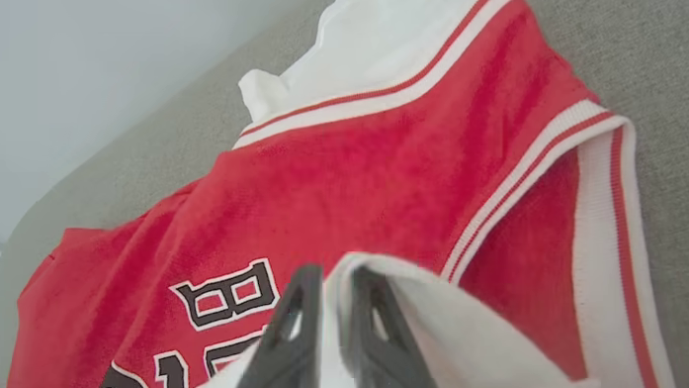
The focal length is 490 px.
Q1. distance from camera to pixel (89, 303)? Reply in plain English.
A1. Pixel (89, 303) sits 29.0 cm from the camera.

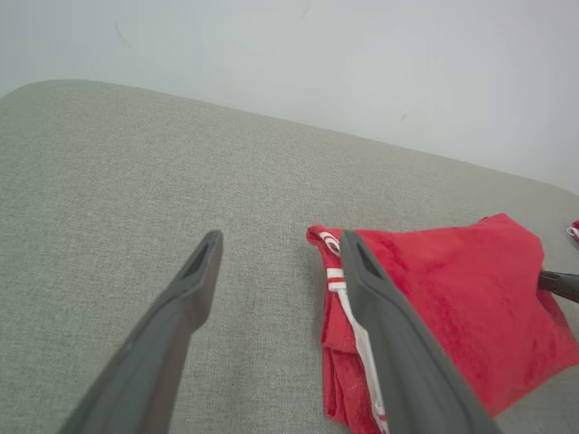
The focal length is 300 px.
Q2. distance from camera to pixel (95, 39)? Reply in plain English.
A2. Pixel (95, 39) sits 48.9 cm from the camera.

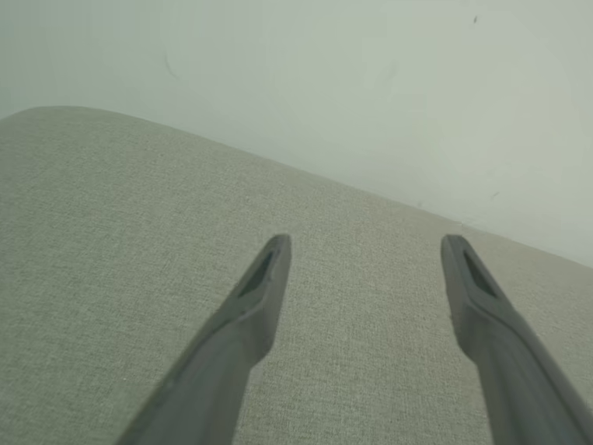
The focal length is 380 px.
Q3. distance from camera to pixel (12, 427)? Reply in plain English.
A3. Pixel (12, 427) sits 19.6 cm from the camera.

